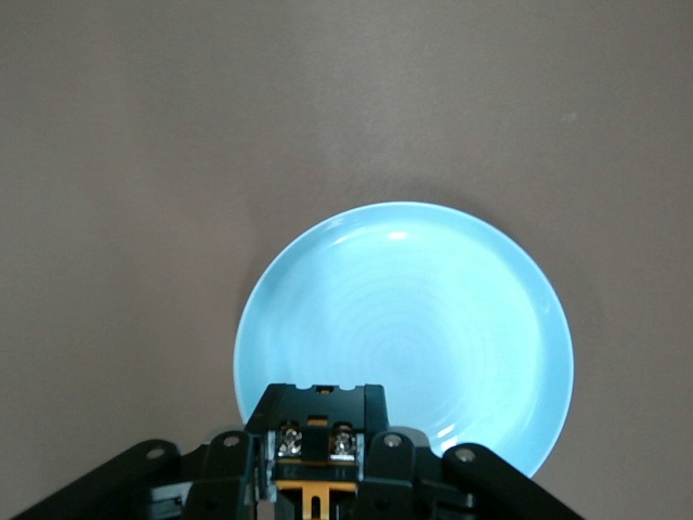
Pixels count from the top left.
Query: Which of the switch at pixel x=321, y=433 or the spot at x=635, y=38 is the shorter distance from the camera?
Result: switch at pixel x=321, y=433
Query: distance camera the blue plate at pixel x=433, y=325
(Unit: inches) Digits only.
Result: 9.6
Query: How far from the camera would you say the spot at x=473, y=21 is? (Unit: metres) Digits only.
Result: 0.237
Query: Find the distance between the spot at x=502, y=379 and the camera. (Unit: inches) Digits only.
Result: 9.5
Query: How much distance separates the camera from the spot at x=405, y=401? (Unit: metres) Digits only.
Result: 0.246
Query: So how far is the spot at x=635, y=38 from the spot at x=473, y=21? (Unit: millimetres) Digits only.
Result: 90
